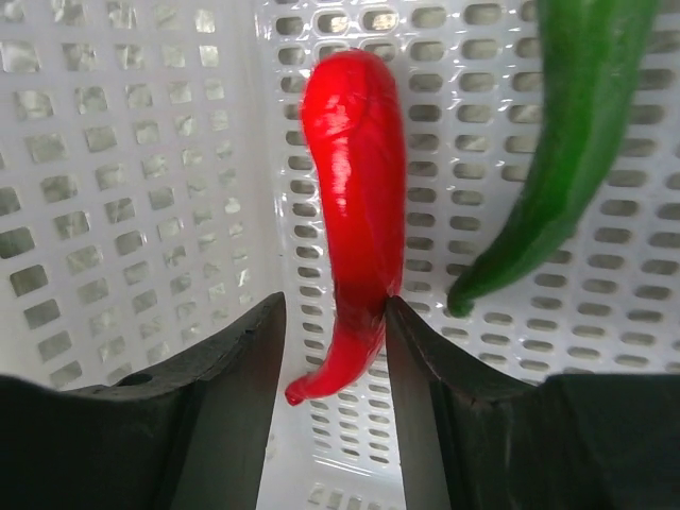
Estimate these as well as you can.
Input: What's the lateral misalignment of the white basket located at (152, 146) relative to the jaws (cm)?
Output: Left: 5.4 cm.
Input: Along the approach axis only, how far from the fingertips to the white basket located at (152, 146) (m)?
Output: Around 0.023 m.
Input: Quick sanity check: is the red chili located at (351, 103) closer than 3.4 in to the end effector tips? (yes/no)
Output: Yes.
